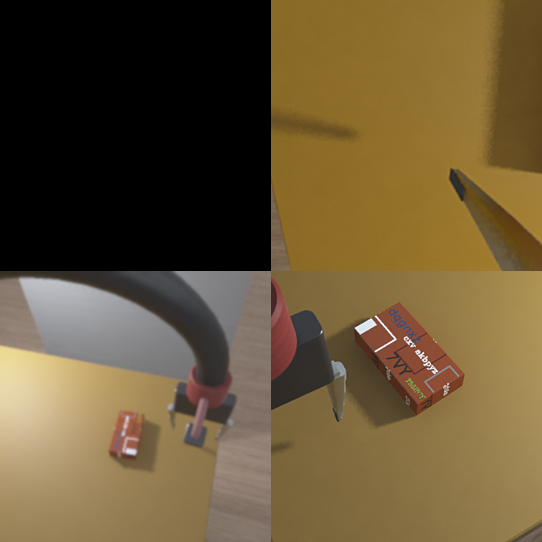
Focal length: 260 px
What is the distance between the camera and the spot at (468, 251)? About 8.0 in
The spot at (525, 108) and the spot at (316, 114): which of them is farther from the lens? The spot at (525, 108)
State how much farther from the camera the spot at (297, 263) is than the spot at (377, 5). About 2.6 in
